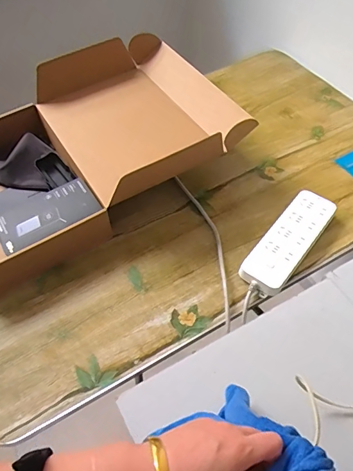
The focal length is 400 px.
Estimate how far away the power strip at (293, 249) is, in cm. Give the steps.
Endpoints: (327, 198), (259, 290)
Real span ~ 20.2 cm
Span in pixels = sqrt((327 - 259)**2 + (290 - 198)**2) = 114 px
Depth = focal length * real span / span in pixels = 400 * 20.2 / 114 = 70.9 cm
